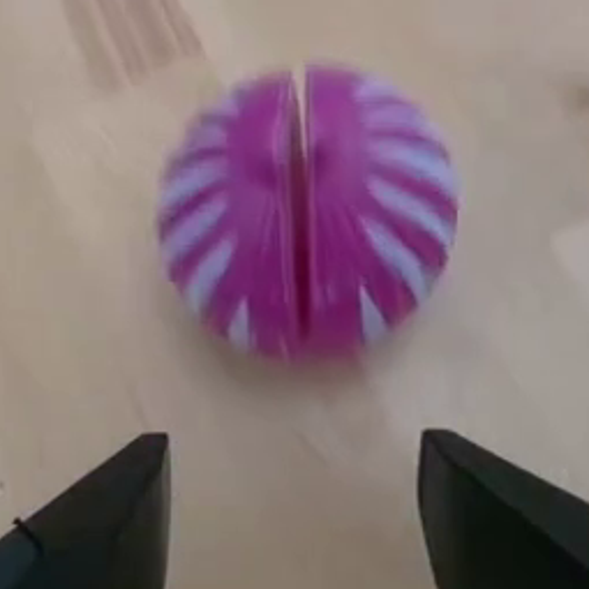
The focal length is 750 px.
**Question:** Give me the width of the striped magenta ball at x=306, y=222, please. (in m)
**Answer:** 0.053 meters

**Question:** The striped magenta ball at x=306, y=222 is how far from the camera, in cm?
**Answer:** 12.1 centimeters

